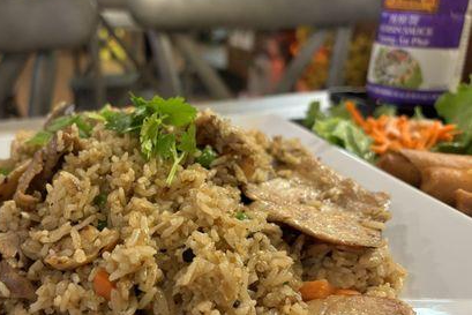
What distance separates the cilantro sprig located at (158, 128) from the camera? A rough figure will do. ~32cm
